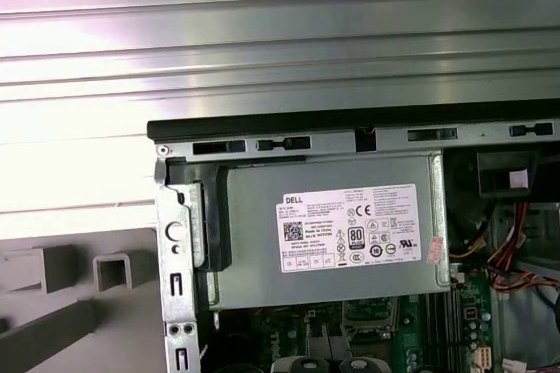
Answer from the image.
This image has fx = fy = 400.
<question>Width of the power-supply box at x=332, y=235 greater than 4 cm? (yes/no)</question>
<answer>yes</answer>
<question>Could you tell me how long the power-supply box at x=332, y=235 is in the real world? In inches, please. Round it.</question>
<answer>5 in</answer>
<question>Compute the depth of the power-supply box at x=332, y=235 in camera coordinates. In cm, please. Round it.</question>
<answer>22 cm</answer>
